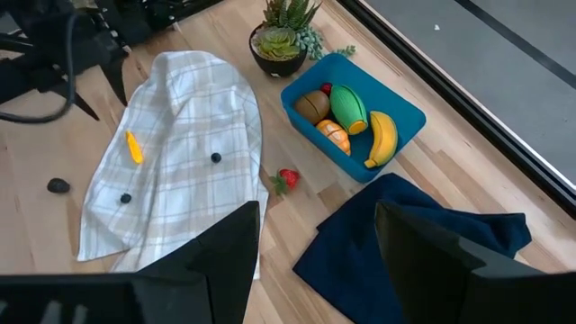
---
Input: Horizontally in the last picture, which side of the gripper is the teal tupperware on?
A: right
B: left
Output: A: right
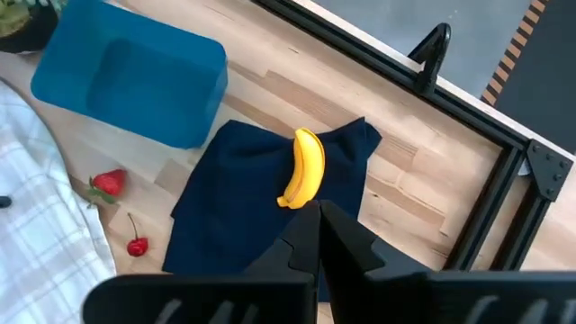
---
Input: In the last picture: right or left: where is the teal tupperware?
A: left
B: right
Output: A: left
